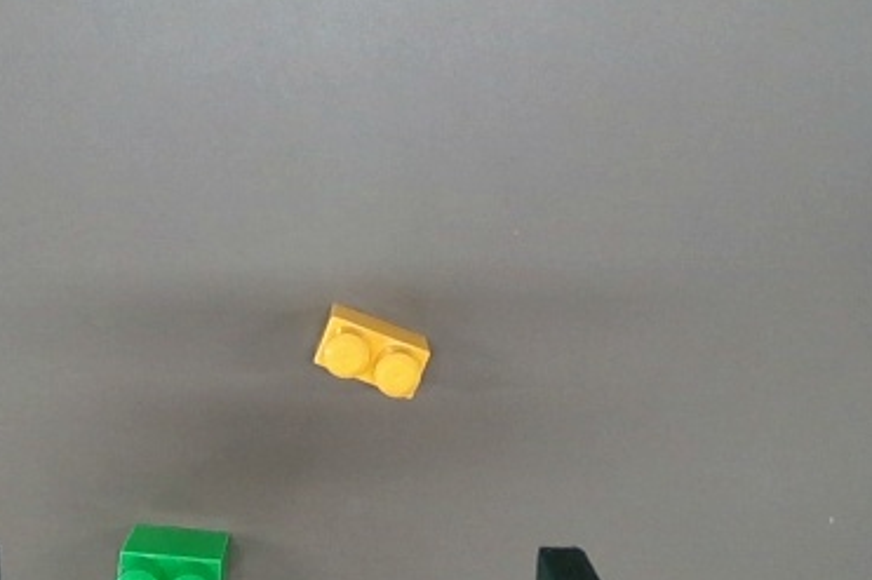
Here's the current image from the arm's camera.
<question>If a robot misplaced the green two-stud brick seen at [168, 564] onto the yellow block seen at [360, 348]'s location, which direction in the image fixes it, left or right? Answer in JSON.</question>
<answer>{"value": "left"}</answer>
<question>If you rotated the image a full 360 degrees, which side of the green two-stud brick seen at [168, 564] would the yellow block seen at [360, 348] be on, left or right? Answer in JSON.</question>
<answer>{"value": "right"}</answer>
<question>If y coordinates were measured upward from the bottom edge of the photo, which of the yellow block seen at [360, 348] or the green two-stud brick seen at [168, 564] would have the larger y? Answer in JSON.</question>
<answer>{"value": "the yellow block"}</answer>
